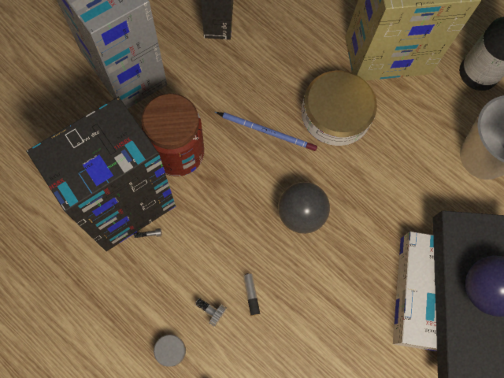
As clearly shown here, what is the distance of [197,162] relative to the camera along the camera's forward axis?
63.6cm

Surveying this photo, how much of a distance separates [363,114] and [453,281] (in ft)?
0.687

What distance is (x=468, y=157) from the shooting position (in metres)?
0.646

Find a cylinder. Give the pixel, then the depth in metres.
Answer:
[169,350], 0.574 metres

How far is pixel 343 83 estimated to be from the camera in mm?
658

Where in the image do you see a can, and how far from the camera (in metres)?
(339,108), 0.648 metres

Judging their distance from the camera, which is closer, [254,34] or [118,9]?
[118,9]

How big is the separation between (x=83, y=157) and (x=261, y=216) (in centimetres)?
23.2

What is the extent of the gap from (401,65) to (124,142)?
0.360 meters

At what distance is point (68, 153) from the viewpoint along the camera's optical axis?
0.478m

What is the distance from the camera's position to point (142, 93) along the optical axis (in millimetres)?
667

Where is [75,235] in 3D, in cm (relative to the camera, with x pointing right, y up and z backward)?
(-19.6, -5.1, -62.7)

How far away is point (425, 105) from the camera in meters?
0.693

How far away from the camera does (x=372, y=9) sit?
0.596 metres

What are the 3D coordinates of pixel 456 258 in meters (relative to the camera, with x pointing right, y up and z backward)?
(0.206, -0.070, -0.569)

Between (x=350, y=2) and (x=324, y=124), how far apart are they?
0.197m

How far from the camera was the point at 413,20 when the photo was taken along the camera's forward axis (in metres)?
0.584

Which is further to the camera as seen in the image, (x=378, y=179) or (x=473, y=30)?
(x=473, y=30)

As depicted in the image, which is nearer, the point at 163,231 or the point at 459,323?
the point at 459,323
